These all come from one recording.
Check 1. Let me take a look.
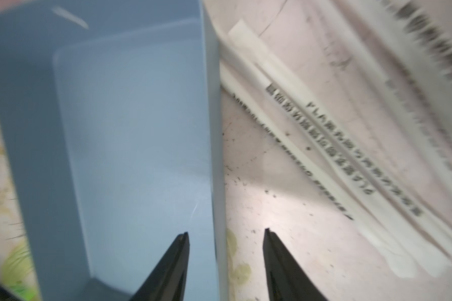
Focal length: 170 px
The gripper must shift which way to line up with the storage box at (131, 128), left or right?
left
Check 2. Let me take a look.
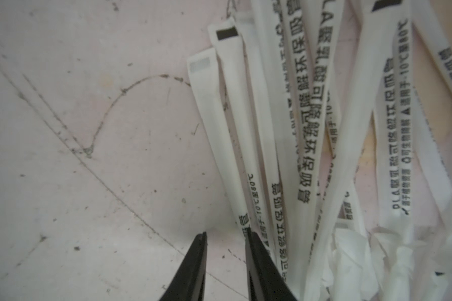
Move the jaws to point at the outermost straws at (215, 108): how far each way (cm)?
left 0.5 centimeters / up 6.5 centimeters
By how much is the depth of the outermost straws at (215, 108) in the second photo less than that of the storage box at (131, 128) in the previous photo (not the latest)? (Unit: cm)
5.7 centimeters
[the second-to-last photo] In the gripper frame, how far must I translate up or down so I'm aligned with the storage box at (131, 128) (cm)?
up 3.6 centimeters
